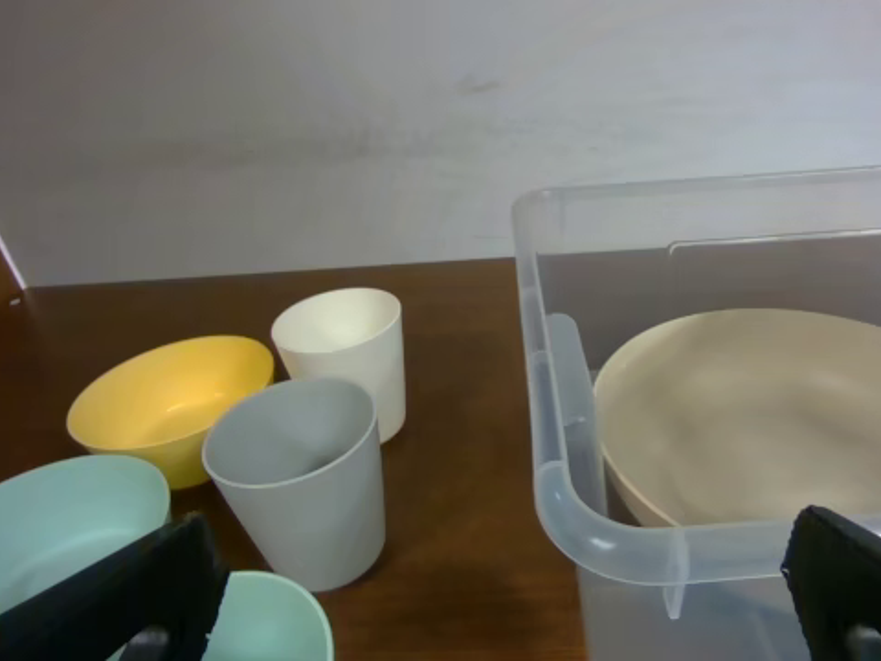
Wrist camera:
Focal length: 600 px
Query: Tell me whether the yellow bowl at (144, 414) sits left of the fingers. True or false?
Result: true
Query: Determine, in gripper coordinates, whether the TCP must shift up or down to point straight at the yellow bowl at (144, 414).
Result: It's down.
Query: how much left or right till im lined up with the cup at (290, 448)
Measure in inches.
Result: It's 4.3 in to the left.
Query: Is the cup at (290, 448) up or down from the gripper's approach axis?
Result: Shift down.
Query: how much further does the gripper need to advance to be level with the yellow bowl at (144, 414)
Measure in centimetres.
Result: The yellow bowl at (144, 414) is 26.1 cm ahead.
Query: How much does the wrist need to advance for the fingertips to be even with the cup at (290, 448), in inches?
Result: 6.8 in from the fingertips.
